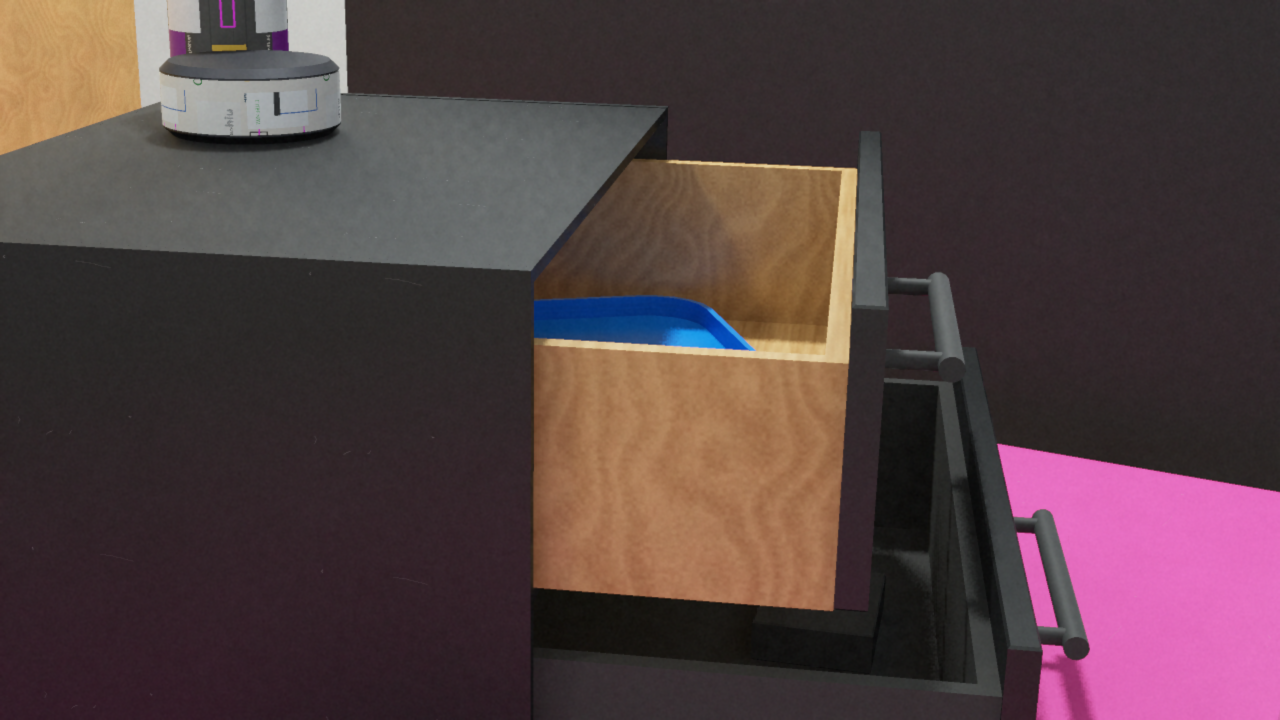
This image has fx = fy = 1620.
1. The can @ [250, 96]: how wide in metres?
0.083 m
2. Compute the depth of the can @ [250, 96] in camera coordinates. I need it in metres.
0.746 m
